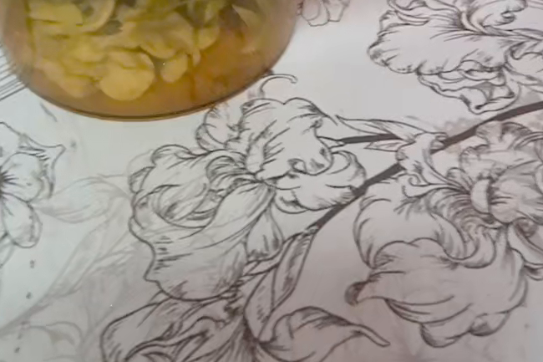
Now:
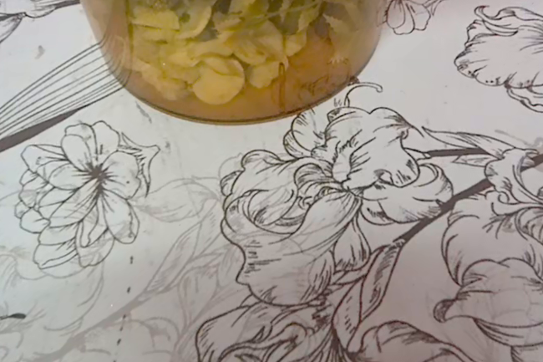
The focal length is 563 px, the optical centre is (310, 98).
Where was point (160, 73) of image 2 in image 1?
[64, 70]
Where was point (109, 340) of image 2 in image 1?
[6, 349]
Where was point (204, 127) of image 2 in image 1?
[113, 124]
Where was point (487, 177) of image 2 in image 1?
[398, 161]
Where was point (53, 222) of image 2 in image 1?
out of view
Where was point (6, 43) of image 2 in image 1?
out of view
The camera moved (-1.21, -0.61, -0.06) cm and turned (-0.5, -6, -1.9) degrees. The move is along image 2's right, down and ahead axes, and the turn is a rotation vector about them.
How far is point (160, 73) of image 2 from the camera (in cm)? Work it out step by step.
Match in image 1: (64, 70)
Lens distortion: small
Corrected for the turn = (64, 70) rotated by (0.5, 6, 1.9) degrees = (132, 59)
Shift in x = 132 - 160 = -28 px
Pixels from centre = 132 - 310 = -178 px
Depth = (focal length * move right - pixels from centre * move ahead) / shift = (563 * (-1.21) - (-178) * (-0.06)) / (-28) = (-681.23 - 10.68) / (-28) = -691.91 / (-28) = 24.7 cm
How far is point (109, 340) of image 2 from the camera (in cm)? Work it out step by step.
Match in image 1: (6, 349)
Lens distortion: small, but non-square pixels can throw off triangulation
Depth by eye: about 18.8 cm
